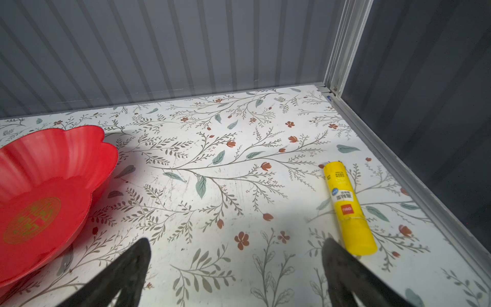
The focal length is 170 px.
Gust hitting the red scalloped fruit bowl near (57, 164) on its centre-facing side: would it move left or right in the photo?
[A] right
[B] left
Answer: B
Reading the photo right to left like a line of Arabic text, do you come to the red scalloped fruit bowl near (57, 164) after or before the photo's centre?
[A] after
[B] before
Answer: A
